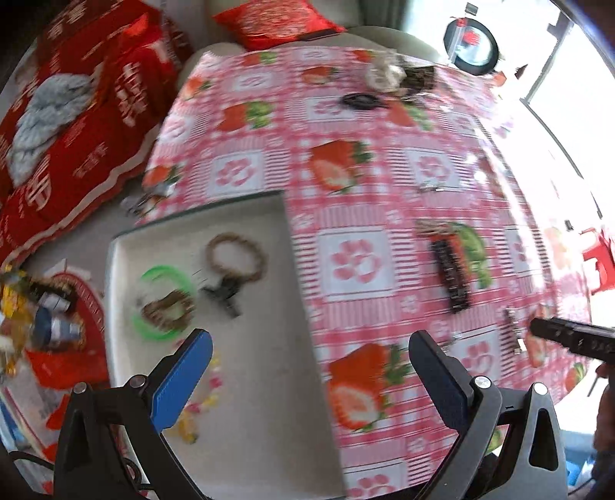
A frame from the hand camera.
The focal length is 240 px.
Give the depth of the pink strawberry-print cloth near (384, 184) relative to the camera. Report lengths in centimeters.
The depth is 25.6 cm.
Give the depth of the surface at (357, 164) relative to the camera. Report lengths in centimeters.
The depth is 26.5 cm.
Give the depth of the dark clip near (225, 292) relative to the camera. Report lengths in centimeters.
The depth is 20.0 cm.
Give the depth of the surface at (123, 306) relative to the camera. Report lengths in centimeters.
The depth is 20.3 cm.
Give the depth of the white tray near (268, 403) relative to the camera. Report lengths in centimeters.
The depth is 18.1 cm.
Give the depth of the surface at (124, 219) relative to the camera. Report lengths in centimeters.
The depth is 84.2 cm.
